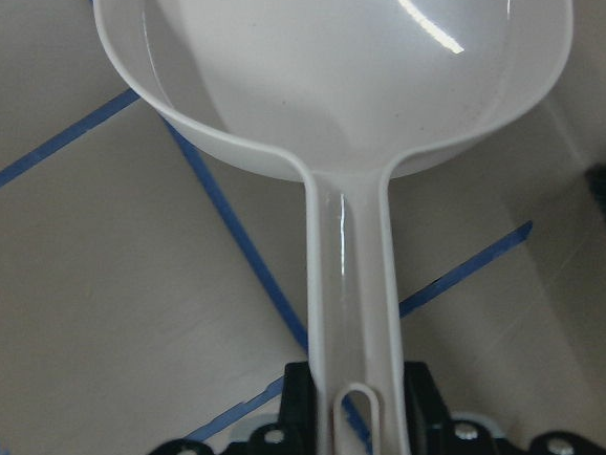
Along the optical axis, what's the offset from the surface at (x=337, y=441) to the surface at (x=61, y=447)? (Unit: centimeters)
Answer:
21.3 centimeters
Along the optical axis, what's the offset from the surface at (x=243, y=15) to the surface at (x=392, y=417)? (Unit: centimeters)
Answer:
-10.4 centimeters
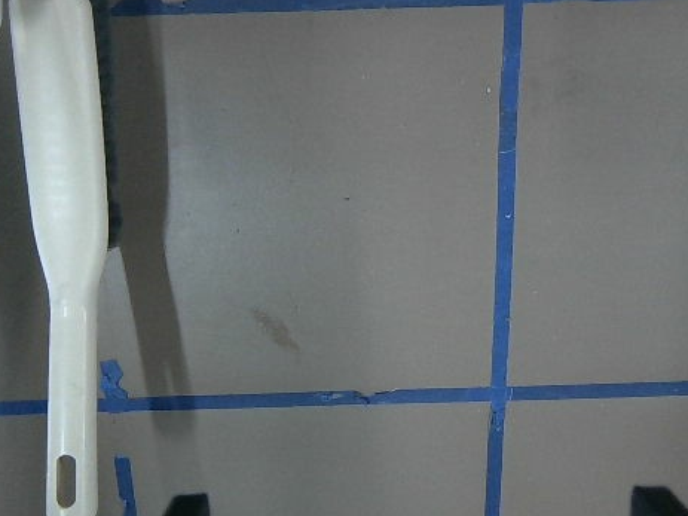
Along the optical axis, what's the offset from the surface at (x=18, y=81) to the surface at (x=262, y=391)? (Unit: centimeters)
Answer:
10.4 centimeters
